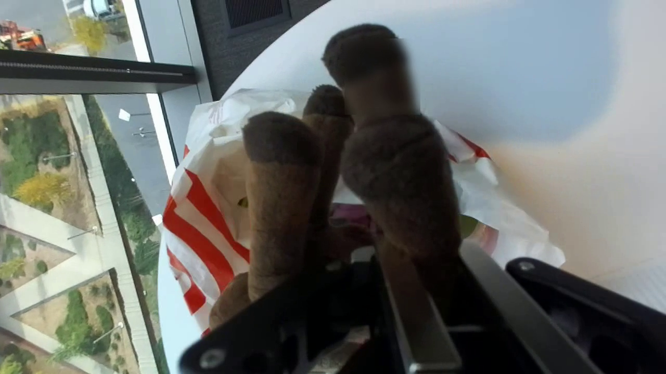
measured depth of the surface at column 487, row 77: 37.2 cm.
measured depth of the surface at column 468, row 149: 34.0 cm.
measured depth of the surface at column 561, row 282: 11.4 cm.
measured depth of the surface at column 537, row 196: 38.2 cm.
